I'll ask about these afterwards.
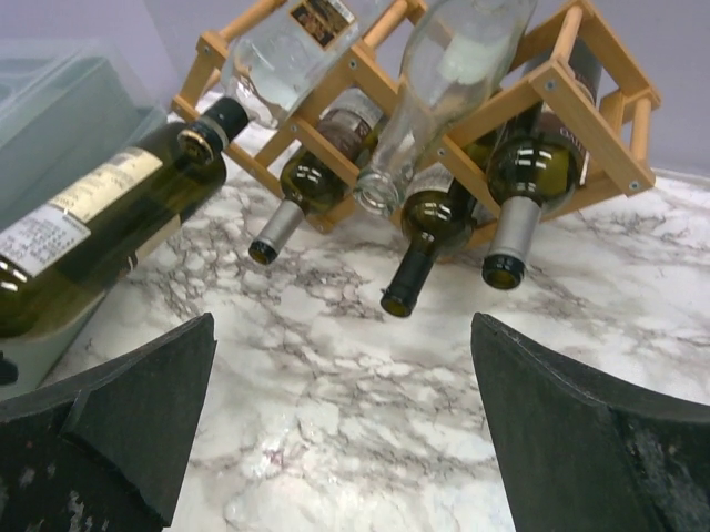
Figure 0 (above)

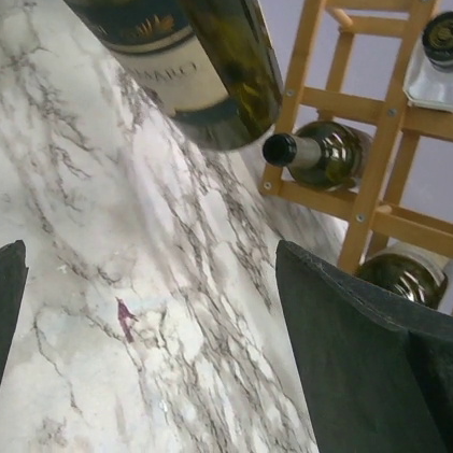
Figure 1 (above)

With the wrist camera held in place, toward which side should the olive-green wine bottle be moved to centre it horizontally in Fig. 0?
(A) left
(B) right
B
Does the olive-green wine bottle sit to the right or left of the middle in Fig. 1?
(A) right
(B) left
A
